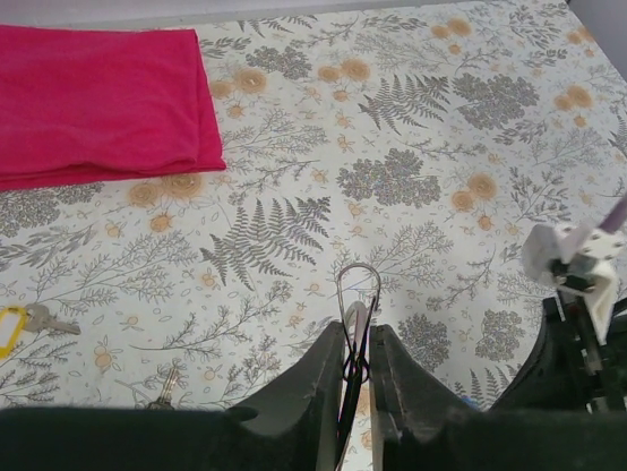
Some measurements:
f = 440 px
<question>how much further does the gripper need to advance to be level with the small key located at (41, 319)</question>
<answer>14.2 cm or so.</answer>
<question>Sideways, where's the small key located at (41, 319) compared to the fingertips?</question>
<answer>For the small key located at (41, 319): 28.8 cm to the left.</answer>
